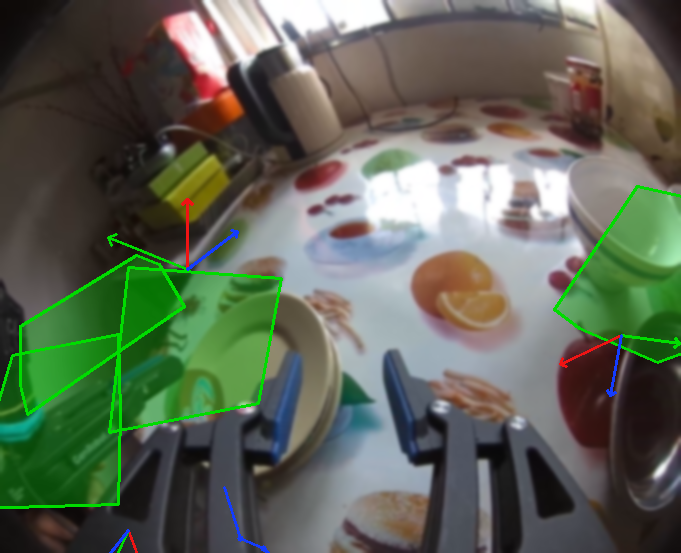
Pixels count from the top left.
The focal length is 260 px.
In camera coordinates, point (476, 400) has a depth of 134 mm.
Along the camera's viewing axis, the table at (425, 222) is 238 mm out.
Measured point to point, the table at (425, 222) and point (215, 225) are 395 mm apart.
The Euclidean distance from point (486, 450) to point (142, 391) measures 171 mm.
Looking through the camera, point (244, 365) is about 196 mm away.
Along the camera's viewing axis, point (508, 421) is 63 mm out.
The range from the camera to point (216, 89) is 455 mm.
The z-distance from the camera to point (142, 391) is 114 mm.
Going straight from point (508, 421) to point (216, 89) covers 756 mm.
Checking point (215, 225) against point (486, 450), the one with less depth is point (486, 450).
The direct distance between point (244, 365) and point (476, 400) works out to 172 mm.
